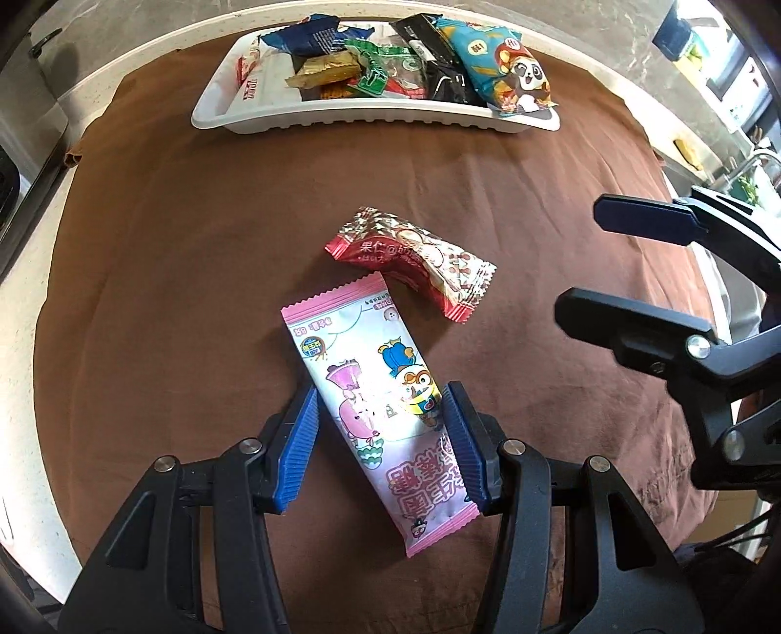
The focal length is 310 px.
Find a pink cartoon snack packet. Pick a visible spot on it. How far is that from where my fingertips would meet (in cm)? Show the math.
Where the fingertips would meet: pixel (382, 396), depth ≈ 13.1 cm
Pink cartoon snack packet: pixel (376, 400), depth ≈ 10.9 cm
Forward = object depth - fingertip depth = 10.9 - 13.1 = -2.2 cm
Right of the fingertips ≈ -0.2 cm
Down from the fingertips ≈ -0.4 cm
Straight-line distance = sqrt(forward^2 + right^2 + down^2) = sqrt((-2.2)^2 + (-0.2)^2 + (-0.4)^2) = 2.2 cm
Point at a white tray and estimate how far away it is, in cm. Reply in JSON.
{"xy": [341, 108], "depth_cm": 15.0}
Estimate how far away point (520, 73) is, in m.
0.139
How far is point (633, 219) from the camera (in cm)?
9.1
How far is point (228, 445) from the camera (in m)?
0.109
